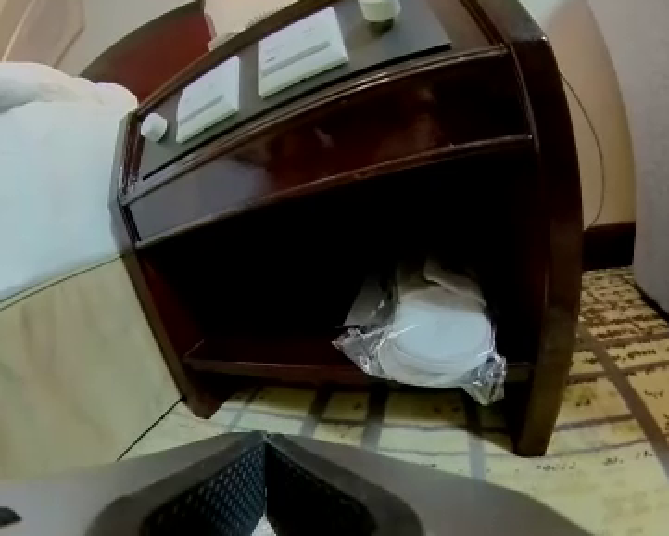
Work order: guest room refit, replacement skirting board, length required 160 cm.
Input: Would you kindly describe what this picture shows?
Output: A dark wooden nightstand stands beside a bed with white bedding, holding a plastic-wrapped white item on its open lower shelf, with part of a gripper visible in the foreground.
Input: How far back from the lens is the wrapped white package at <430, 331>? Reply in plain English.
Output: The depth of the wrapped white package at <430, 331> is 24.8 cm.
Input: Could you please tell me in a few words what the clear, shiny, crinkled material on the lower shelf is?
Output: Clear plastic wrapping
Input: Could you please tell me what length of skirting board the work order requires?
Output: 160 cm
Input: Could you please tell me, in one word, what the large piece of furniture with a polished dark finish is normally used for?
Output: Storage
